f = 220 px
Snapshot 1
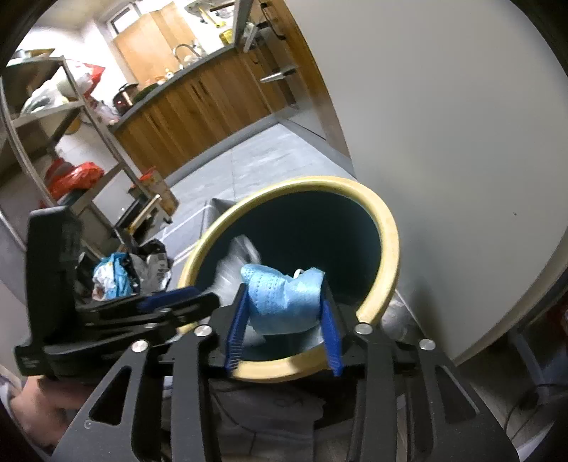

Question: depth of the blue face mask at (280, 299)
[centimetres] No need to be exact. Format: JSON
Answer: {"value_cm": 11}

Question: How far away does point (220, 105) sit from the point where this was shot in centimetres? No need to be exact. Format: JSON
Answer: {"value_cm": 143}

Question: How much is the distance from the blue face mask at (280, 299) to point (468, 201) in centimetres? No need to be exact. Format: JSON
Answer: {"value_cm": 15}

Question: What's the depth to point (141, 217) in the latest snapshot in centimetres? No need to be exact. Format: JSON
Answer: {"value_cm": 77}

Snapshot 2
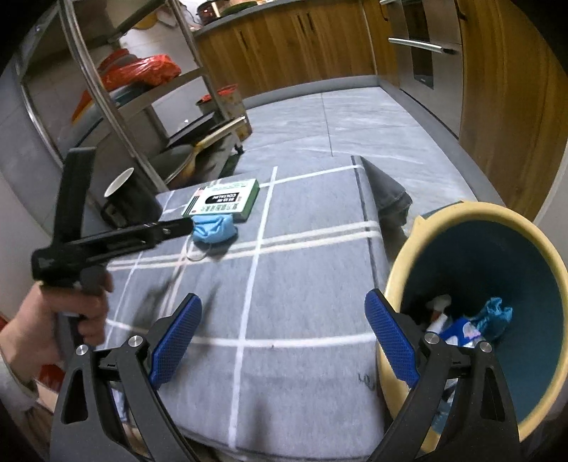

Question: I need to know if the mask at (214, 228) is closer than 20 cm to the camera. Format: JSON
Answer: {"value": false}

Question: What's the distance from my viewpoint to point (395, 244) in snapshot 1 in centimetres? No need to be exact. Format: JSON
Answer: {"value_cm": 17}

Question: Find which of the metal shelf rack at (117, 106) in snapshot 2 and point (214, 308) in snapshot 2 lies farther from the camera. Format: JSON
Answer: {"value": "metal shelf rack at (117, 106) in snapshot 2"}

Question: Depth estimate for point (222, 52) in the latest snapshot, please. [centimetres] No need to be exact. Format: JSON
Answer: {"value_cm": 111}

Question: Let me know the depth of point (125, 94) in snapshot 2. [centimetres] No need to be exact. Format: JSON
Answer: {"value_cm": 34}

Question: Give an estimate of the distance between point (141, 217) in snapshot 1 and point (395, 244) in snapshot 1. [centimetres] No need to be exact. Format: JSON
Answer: {"value_cm": 93}

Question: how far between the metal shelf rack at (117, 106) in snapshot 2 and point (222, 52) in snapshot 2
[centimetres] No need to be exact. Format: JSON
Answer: {"value_cm": 128}

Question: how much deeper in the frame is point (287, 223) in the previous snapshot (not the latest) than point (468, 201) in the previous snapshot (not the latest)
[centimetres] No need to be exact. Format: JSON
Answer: {"value_cm": 22}

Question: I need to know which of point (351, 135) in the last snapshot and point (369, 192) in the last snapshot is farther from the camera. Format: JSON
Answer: {"value": "point (351, 135) in the last snapshot"}

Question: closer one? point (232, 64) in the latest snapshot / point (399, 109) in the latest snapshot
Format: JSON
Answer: {"value": "point (399, 109) in the latest snapshot"}

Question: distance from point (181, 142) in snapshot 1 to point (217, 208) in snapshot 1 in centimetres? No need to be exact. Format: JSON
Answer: {"value_cm": 142}

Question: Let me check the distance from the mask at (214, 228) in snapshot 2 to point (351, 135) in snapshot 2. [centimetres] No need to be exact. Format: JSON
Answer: {"value_cm": 79}

